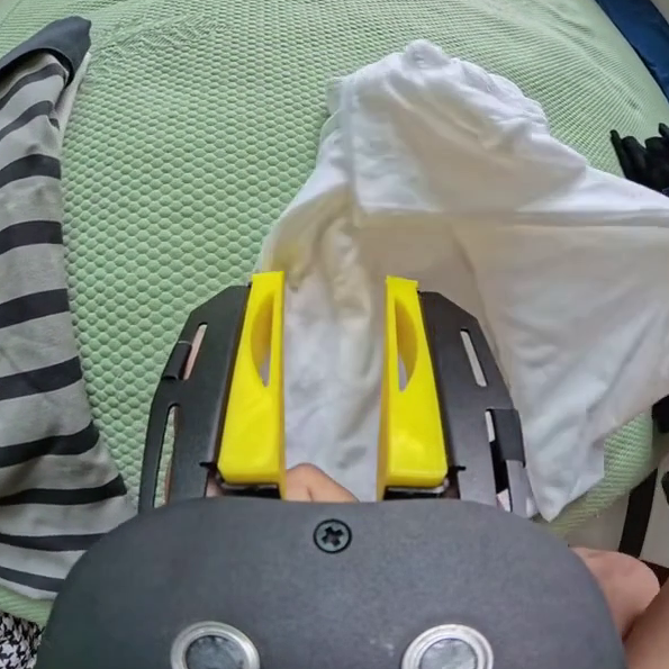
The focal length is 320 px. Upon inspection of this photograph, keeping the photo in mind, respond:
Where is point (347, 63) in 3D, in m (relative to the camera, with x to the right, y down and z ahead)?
(0.011, -0.214, 0.192)

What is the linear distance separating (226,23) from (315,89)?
0.11 m

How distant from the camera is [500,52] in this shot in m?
0.24

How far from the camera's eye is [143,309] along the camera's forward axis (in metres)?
0.15

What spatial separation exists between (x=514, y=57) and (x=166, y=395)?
1.497 feet

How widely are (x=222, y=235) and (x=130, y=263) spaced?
0.06m

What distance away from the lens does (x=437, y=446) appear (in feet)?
0.23

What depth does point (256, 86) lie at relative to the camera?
0.17 metres

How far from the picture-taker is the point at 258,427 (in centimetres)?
7.3

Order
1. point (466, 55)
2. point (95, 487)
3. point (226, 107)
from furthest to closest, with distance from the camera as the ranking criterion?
point (466, 55) → point (226, 107) → point (95, 487)

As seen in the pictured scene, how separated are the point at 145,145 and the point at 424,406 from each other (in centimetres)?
20.5

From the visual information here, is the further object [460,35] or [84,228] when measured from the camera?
[460,35]

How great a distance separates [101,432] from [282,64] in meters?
0.28

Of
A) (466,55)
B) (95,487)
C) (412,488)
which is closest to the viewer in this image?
(412,488)

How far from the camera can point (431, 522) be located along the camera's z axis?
52mm

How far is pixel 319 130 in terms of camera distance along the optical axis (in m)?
0.18

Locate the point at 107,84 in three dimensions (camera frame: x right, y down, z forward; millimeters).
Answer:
(-170, -176, 146)

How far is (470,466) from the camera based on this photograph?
6.6cm

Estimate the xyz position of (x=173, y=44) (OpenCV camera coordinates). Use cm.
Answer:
(-12.9, -22.1, 15.9)

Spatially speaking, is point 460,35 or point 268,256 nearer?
point 268,256

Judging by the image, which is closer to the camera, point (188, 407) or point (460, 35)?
point (188, 407)

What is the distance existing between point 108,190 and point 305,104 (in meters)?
0.14

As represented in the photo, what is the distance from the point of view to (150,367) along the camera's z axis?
0.15 meters
